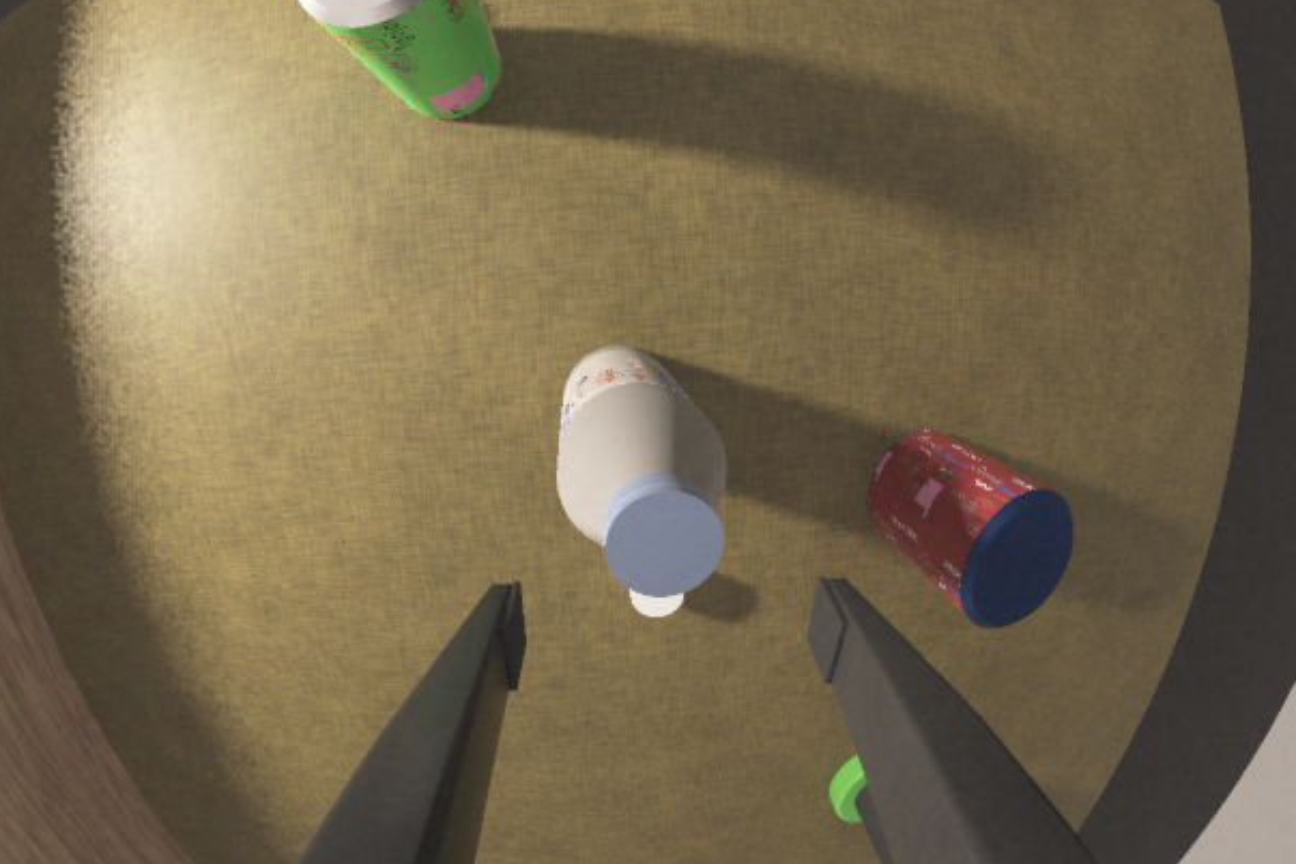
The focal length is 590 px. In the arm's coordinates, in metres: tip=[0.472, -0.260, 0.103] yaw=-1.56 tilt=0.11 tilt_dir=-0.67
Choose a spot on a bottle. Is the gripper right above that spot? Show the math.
Bottle: at (630, 445)
Going straight down, the gripper lands at: (651, 542)
Error right in the image ≈ -0.002 m
Error up in the image ≈ 0.016 m
Image right, in the arm's axes = (cos(yaw), sin(yaw)) = (cos(-1.56), sin(-1.56)) = (0.011, -1.000)
Image up, in the arm's axes = (-sin(yaw), cos(yaw)) = (1.000, 0.011)
Move = error right · image right + error up · image up = -0.002 · (0.011, -1.000) + 0.016 · (1.000, 0.011) = (0.016, 0.002) m
Target = tip + move = (0.472, -0.260) + (0.016, 0.002) = (0.488, -0.258) m
Distance to move = √(0.016² + 0.002²) = 0.016 m
Lined up (within 0.02 m)? 0.016 < 0.02, so yes
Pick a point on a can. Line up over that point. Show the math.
Can: at (972, 525)
Going straight down, the gripper lands at: (651, 542)
Error right in the image ≈ 0.157 m
Error up in the image ≈ -0.039 m, after correcting for the viewing angle (in raw pixels, the point is above the landing spot)
Image right, in the arm's axes = (cos(yaw), sin(yaw)) = (cos(-1.56), sin(-1.56)) = (0.011, -1.000)
Image up, in the arm's axes = (-sin(yaw), cos(yaw)) = (1.000, 0.011)
Move = error right · image right + error up · image up = 0.157 · (0.011, -1.000) + (-0.039) · (1.000, 0.011) = (-0.037, -0.157) m
Target = tip + move = (0.472, -0.260) + (-0.037, -0.157) = (0.435, -0.417) m
Distance to move = √((-0.037)² + (-0.157)²) = 0.161 m
Lined up to begin with (within 0.02 m)? 0.161 ≥ 0.02, so no
